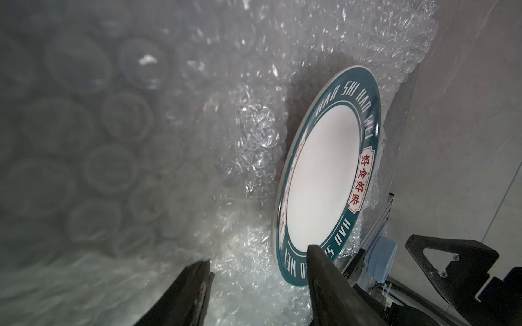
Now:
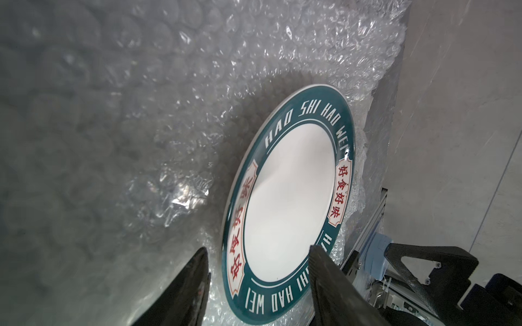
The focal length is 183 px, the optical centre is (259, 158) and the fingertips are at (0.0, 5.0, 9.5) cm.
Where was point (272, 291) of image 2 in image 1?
[301, 260]
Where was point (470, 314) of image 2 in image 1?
[488, 305]
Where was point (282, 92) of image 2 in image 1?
[330, 70]
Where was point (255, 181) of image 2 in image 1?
[302, 147]
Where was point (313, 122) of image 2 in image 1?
[348, 105]
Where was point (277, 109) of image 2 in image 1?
[331, 81]
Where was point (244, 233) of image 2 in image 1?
[289, 195]
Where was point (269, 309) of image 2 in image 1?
[299, 274]
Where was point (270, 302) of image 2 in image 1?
[300, 269]
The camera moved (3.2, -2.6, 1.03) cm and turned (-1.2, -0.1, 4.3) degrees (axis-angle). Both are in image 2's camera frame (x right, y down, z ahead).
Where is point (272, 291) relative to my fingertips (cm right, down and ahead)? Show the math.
In image 1: (301, 260)
Lens distortion: small
Without the rotation = (301, 260) rotated by (1.2, 0.1, -4.3) degrees = (308, 252)
Shift in y = 252 - 291 = -39 px
Pixels from centre = 252 - 158 = 94 px
Depth = (focal length × move down - pixels from centre × move ahead) / shift = (183 × (-2.6) - 94 × 1.03) / (-39) = (-475.8 - 96.82) / (-39) = -572.62 / (-39) = 14.7 cm
Right of the camera ≈ 1.0 cm
Down from the camera ≈ 10.0 cm
From the fingertips = (right, down, depth) - fingertips = (1.0, 10.0, 14.7) - (0.0, 5.0, 9.5) = (1.0, 5.0, 5.2) cm
Would the fingertips close on that exact spot? no
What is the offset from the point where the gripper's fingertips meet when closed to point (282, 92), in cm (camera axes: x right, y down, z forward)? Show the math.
In image 1: (330, 70)
Lens distortion: small
Without the rotation = (330, 70) rotated by (1.2, 0.1, -4.3) degrees = (324, 60)
Shift in x = 324 - 282 = 42 px
Pixels from centre = 324 - 259 = 65 px
Depth = (focal length × move right - pixels from centre × move ahead) / shift = (183 × 3.2 - 65 × 1.03) / 42 = (585.6 - 66.95) / 42 = 518.65 / 42 = 12.3 cm
Right of the camera ≈ 1.5 cm
Down from the camera ≈ -4.2 cm
From the fingertips = (right, down, depth) - fingertips = (1.5, -4.2, 12.3) - (0.0, 5.0, 9.5) = (1.5, -9.2, 2.8) cm
Would the fingertips close on that exact spot? no
